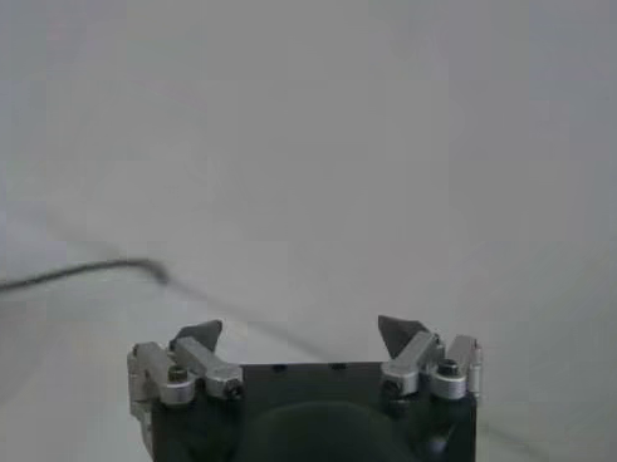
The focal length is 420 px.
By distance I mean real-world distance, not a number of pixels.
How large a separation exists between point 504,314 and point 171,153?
36.0 centimetres

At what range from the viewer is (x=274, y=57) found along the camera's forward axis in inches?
14.29

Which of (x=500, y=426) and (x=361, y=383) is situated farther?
(x=500, y=426)

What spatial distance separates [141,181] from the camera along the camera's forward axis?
44.7 centimetres

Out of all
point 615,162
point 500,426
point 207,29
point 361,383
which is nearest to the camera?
point 361,383

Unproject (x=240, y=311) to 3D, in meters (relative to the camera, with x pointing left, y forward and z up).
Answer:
(0.078, 0.470, -0.093)

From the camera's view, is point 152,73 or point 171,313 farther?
point 171,313

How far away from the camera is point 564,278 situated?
35.9 centimetres

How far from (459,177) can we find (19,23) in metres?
0.467

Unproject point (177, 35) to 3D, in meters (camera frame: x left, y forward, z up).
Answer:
(0.121, 0.380, 0.181)

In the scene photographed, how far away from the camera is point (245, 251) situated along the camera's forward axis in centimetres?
44.0

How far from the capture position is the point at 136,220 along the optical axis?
1.532ft

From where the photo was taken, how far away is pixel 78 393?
0.364 meters

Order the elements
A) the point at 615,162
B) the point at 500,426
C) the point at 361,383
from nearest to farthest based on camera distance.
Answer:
the point at 361,383
the point at 615,162
the point at 500,426

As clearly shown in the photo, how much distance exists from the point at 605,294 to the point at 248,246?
325 millimetres

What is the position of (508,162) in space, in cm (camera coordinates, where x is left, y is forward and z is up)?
(-16.1, 34.1, 5.5)

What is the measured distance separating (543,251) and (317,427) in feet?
1.006

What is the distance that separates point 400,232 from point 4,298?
442 mm

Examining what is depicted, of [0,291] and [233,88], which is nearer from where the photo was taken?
[233,88]

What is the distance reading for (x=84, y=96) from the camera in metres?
0.430

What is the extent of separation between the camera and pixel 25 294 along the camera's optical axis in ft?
1.524

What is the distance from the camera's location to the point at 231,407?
13.9cm

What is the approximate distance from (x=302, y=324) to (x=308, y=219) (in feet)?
0.403
